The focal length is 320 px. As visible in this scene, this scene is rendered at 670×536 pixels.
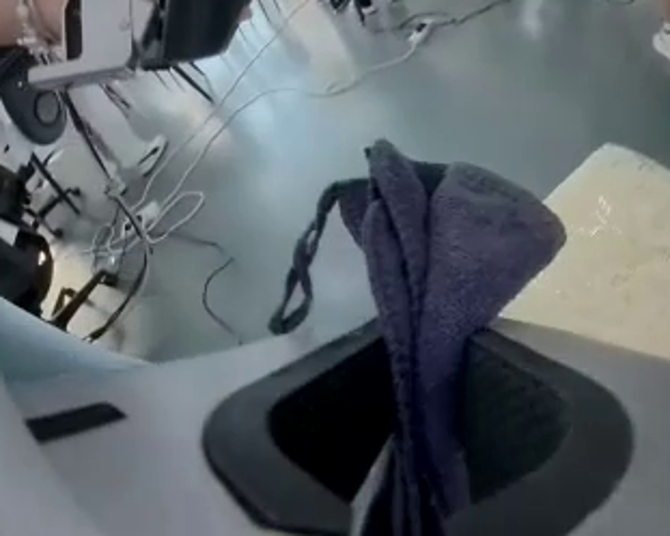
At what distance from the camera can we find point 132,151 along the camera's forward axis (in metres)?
1.712

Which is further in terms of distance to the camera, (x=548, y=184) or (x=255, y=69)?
(x=255, y=69)

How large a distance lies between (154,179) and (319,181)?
115.7 cm

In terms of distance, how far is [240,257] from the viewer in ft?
3.795

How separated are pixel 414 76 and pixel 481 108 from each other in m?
0.393

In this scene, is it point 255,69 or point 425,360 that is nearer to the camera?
point 425,360

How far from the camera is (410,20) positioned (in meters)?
1.403

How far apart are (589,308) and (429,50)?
4.633ft

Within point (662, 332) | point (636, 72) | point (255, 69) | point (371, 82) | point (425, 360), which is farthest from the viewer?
point (255, 69)

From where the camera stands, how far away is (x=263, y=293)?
3.410 feet

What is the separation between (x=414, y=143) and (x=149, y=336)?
3.810 ft

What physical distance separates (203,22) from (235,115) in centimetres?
172.7

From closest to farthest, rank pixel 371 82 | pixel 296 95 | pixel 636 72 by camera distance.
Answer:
pixel 636 72 < pixel 371 82 < pixel 296 95

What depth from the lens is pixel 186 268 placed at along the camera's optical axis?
4.164 feet

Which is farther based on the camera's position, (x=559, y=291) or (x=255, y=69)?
(x=255, y=69)

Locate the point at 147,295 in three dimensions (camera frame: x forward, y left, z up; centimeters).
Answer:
(131.0, 73.4, -14.2)

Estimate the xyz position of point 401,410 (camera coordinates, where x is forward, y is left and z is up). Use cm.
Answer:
(10.8, -2.0, -4.7)

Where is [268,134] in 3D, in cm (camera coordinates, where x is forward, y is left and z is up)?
(143.7, 33.0, 59.2)

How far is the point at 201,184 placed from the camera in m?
1.493

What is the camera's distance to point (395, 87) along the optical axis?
1.184 meters

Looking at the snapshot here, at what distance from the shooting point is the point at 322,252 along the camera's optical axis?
100.1 centimetres

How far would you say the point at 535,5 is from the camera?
1011 millimetres

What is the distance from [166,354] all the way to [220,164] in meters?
0.843
